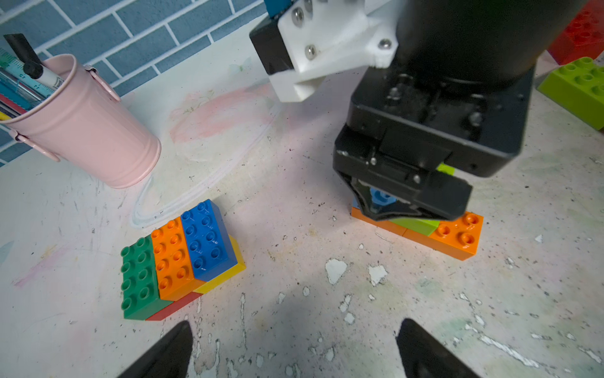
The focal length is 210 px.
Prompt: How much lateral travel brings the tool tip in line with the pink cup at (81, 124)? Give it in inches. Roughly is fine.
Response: 9 inches left

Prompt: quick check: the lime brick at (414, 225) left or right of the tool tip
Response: Right

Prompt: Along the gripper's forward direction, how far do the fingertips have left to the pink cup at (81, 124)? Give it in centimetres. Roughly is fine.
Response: 17 centimetres

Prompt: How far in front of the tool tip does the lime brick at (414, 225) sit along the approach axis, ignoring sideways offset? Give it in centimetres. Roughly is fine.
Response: 8 centimetres

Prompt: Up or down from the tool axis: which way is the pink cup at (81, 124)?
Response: Up

